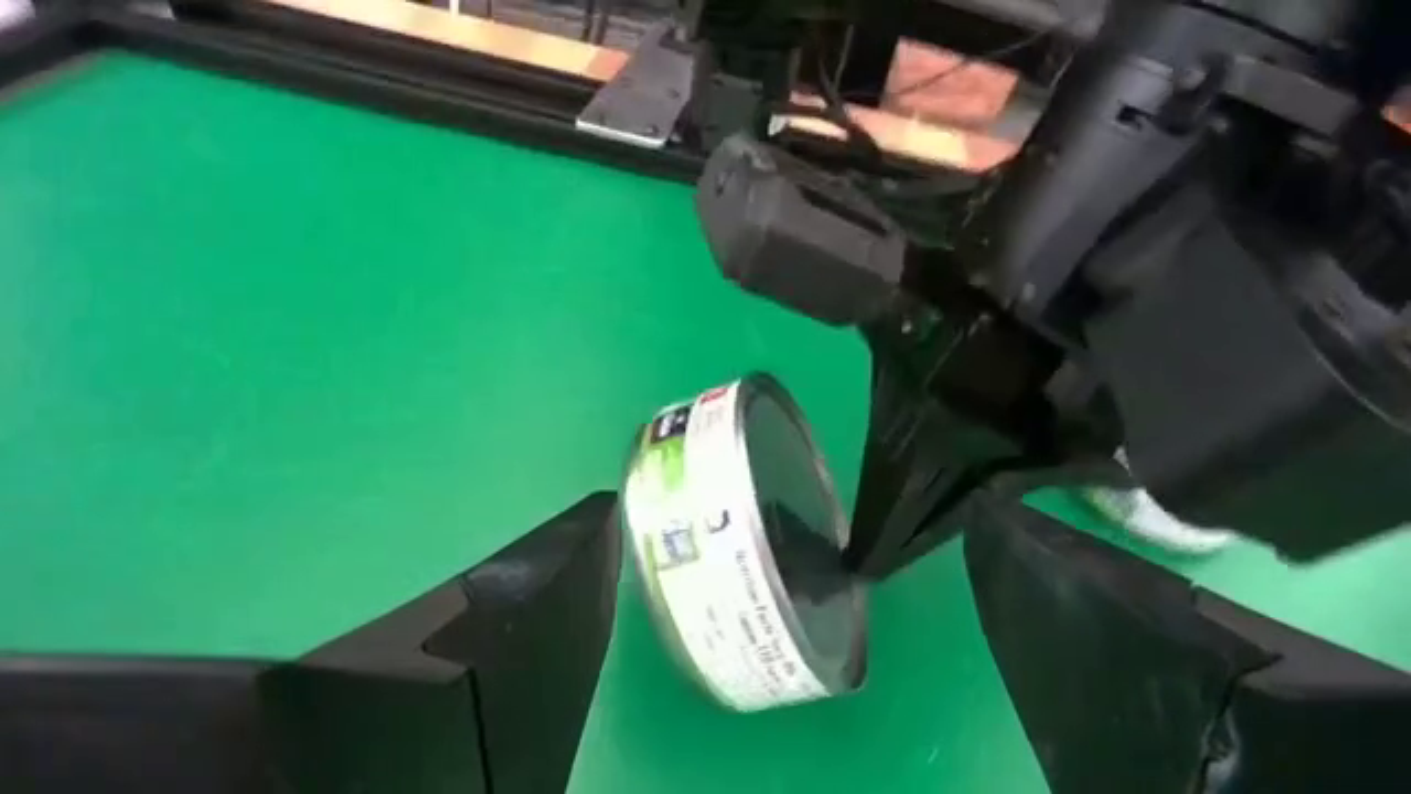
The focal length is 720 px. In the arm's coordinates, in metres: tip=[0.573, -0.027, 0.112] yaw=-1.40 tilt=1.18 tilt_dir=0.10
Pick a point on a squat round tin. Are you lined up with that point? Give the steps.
Squat round tin: at (739, 548)
Where the gripper would land, going straight down: (679, 788)
Gap right in the picture: about 0.002 m
Gap up in the picture: about 0.022 m
Picture right, in the arm's axes = (cos(yaw), sin(yaw)) = (cos(-1.40), sin(-1.40)) = (0.170, -0.985)
Picture up, in the arm's axes = (-sin(yaw), cos(yaw)) = (0.985, 0.170)
Move = gap right * picture right + gap up * picture up = 0.002 * (0.170, -0.985) + 0.022 * (0.985, 0.170) = (0.022, 0.002) m
Goal = tip + move = (0.573, -0.027) + (0.022, 0.002) = (0.595, -0.025) m
Length of the move = sqrt(0.022^2 + 0.002^2) = 0.022 m
Lined up (within 0.02 m)? 0.022 >= 0.02, so no
